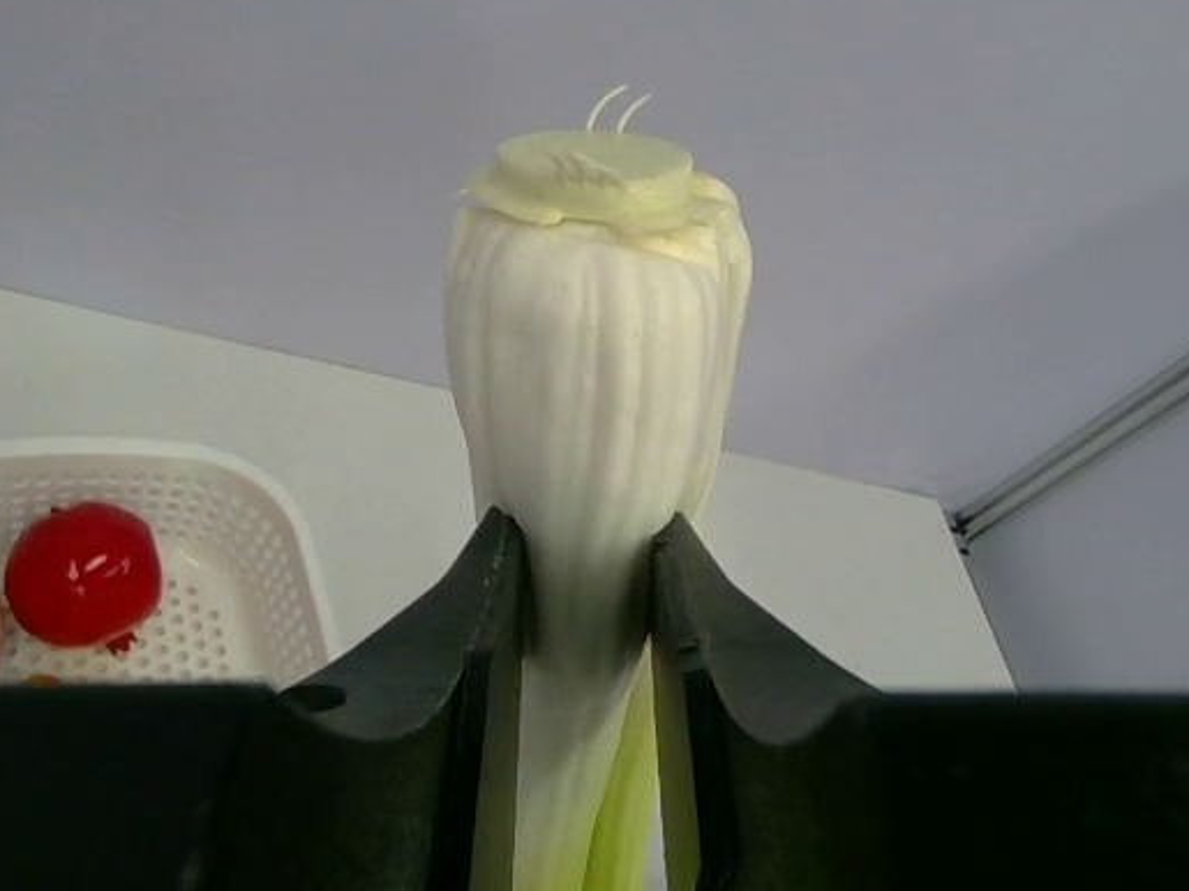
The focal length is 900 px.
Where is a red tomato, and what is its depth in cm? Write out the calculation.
Pixel: (84, 578)
Opposite edges: (78, 644), (89, 504)
Size in pixels = √((89 − 78)² + (644 − 504)²) = 140 px
Physical size ≈ 7.4 cm
Depth = focal length × physical size ÷ size in pixels = 900 × 7.4 ÷ 140 = 47.6 cm
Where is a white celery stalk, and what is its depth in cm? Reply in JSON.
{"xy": [601, 266], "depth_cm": 11.9}
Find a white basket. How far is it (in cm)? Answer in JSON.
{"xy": [243, 612], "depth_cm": 55.7}
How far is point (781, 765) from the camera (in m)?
0.043
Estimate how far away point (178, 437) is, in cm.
61.6
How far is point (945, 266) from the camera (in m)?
0.731
